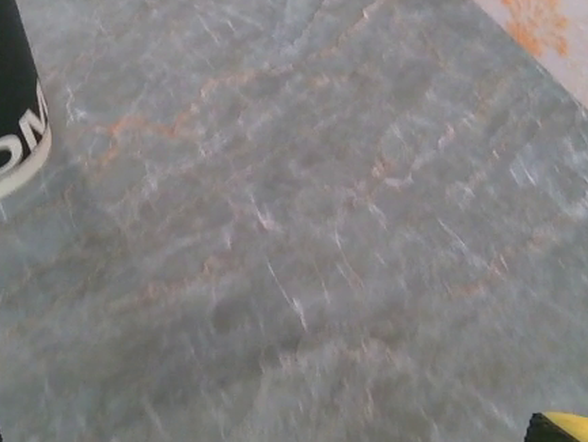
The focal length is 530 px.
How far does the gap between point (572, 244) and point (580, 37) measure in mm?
159

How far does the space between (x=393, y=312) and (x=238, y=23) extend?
0.567 feet

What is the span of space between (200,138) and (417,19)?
14.1cm

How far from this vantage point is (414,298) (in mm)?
202

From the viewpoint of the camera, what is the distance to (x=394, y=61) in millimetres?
273

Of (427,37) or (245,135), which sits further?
(427,37)

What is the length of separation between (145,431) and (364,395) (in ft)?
0.243

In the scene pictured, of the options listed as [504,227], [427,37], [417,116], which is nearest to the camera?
[504,227]

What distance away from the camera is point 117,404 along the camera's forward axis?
172 millimetres

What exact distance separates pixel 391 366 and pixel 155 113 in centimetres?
15.1

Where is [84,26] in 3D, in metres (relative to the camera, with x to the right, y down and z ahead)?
(-0.109, -0.101, 0.271)

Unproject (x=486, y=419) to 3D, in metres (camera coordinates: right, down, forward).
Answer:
(0.065, 0.067, 0.180)

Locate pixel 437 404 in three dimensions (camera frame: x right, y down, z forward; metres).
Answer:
(0.049, 0.062, 0.181)

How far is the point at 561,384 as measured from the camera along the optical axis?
189mm

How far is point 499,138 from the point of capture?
25.0 cm

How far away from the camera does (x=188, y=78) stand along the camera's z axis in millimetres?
256

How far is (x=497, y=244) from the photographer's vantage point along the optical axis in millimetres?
219

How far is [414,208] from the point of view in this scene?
0.225m

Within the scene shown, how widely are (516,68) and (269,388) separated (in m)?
0.205

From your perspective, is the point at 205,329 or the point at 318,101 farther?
the point at 318,101

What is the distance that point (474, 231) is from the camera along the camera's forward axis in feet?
0.725

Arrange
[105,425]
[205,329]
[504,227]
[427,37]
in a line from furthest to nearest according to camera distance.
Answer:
1. [427,37]
2. [504,227]
3. [205,329]
4. [105,425]
